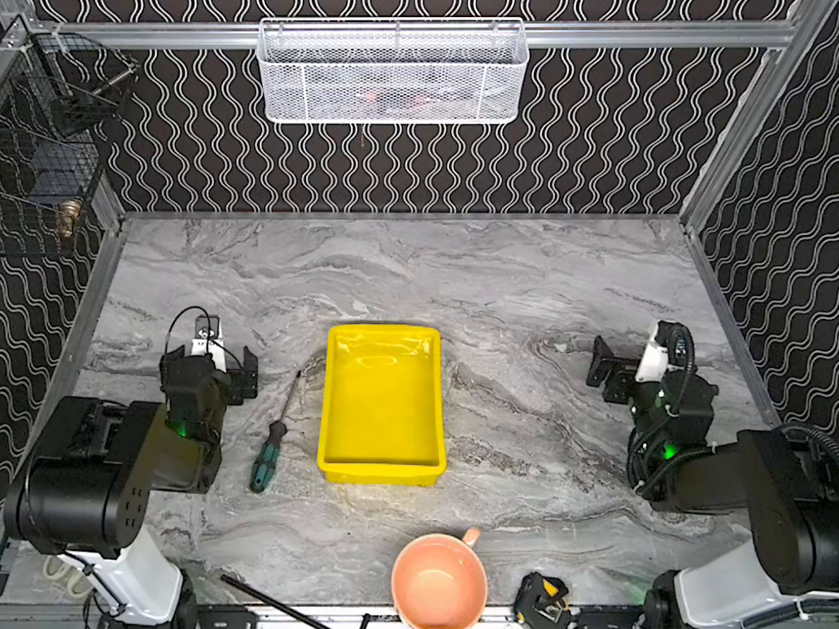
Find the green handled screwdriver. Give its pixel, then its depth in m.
(266, 462), 0.884 m
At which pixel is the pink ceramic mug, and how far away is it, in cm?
(440, 579), 80.0 cm
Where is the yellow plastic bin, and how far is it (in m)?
(383, 386), 0.990 m
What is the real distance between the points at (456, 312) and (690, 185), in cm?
55.4
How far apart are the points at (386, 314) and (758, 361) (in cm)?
65.5
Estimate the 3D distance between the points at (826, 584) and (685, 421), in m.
0.249
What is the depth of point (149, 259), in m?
1.162
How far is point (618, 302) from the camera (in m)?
1.104
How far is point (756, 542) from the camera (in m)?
0.509
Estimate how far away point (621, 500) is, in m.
0.875
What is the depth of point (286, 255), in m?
1.171
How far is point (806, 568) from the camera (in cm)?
45.3
